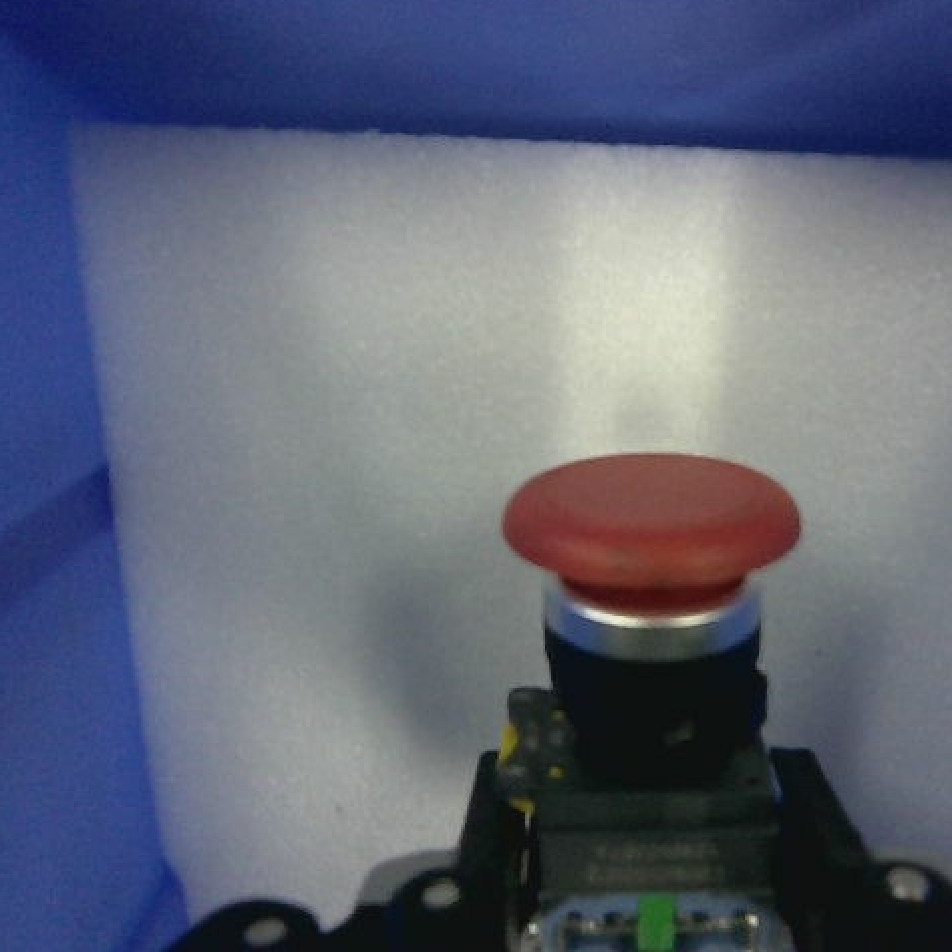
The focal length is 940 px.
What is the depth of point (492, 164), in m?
0.140
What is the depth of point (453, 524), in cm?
15.7
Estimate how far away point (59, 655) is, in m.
0.140
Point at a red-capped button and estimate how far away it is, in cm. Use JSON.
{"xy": [643, 530], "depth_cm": 12.6}
